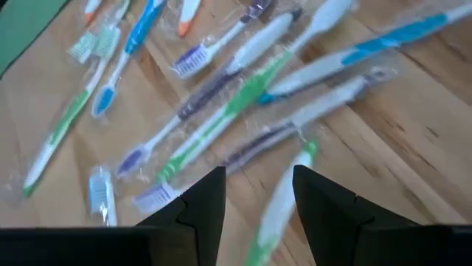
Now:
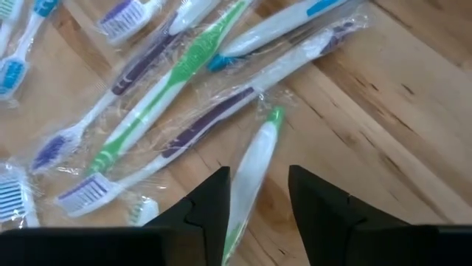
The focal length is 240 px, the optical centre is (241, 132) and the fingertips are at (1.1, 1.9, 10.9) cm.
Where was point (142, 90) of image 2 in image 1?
[202, 118]
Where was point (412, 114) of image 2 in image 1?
[435, 154]
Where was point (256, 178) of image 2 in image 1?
[291, 199]
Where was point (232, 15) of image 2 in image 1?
[279, 61]
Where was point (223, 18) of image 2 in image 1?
[271, 64]
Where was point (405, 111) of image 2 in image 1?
[429, 151]
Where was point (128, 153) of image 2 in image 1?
[188, 168]
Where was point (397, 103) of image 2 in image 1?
[421, 143]
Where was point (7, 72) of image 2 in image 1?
[102, 97]
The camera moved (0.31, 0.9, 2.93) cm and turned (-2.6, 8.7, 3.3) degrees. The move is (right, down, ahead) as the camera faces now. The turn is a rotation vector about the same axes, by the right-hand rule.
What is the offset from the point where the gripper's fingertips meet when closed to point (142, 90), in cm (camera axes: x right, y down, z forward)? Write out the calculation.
Match in image 1: (202, 118)
Lens distortion: small
Corrected for the turn = (202, 118) rotated by (2.6, -8.7, -3.3) degrees = (162, 110)
Shift in x = 162 − 142 = 20 px
Pixels from centre = 162 − 241 = -79 px
Depth = (focal length × move right − pixels from centre × move ahead) ÷ shift = (240 × 0.31 − (-79) × 2.93) ÷ 20 = (74.4 − (-231.47)) ÷ 20 = 305.87 ÷ 20 = 15.3 cm
Right of the camera = (x − centre x) × depth ÷ focal length = (142 − 241) × 15.3 ÷ 240 = -6.3 cm
Down from the camera = (y − centre y) × depth ÷ focal length = (90 − 132) × 15.3 ÷ 240 = -2.7 cm
From the fingertips = (right, down, depth) − fingertips = (-6.3, -2.7, 15.3) − (1.1, 1.9, 10.9) = (-7.4, -4.6, 4.4) cm
Between the fingers? no
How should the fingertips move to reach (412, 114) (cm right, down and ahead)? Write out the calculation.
Match in image 1: (435, 154)
Lens distortion: small
Corrected for the turn = (435, 154) rotated by (2.6, -8.7, -3.3) degrees = (381, 132)
Shift in x = 381 − 412 = -31 px
Pixels from centre = 381 − 241 = 140 px
Depth = (focal length × move right − pixels from centre × move ahead) ÷ shift = (240 × 0.31 − 140 × 2.93) ÷ (-31) = (74.4 − 410.2) ÷ (-31) = -335.8 ÷ (-31) = 10.8 cm
Right of the camera = (x − centre x) × depth ÷ focal length = (412 − 241) × 10.8 ÷ 240 = 7.7 cm
Down from the camera = (y − centre y) × depth ÷ focal length = (114 − 132) × 10.8 ÷ 240 = -0.8 cm
From the fingertips = (right, down, depth) − fingertips = (7.7, -0.8, 10.8) − (1.1, 1.9, 10.9) = (6.6, -2.7, -0.1) cm
Between the fingers? no
